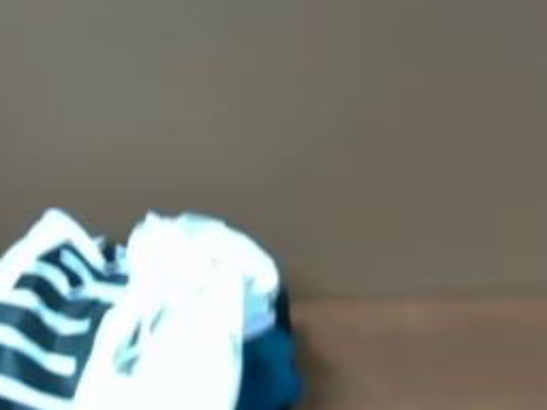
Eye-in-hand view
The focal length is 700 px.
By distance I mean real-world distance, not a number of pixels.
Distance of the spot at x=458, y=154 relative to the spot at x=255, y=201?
I'd say 7.1 inches.

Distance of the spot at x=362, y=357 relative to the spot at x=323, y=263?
I'd say 4.0 inches.

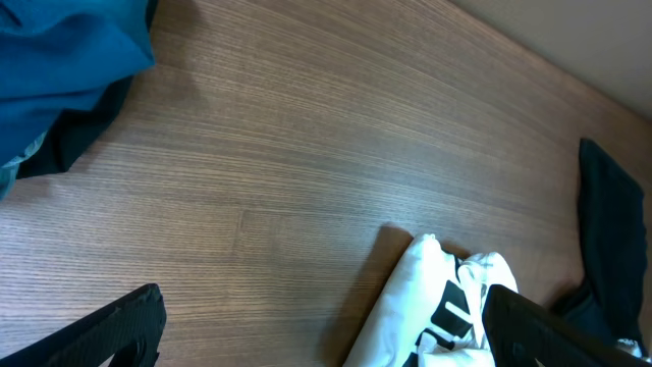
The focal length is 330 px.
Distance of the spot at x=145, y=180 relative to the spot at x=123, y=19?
I'd say 4.9 inches.

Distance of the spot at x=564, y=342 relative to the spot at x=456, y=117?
I'd say 15.2 inches.

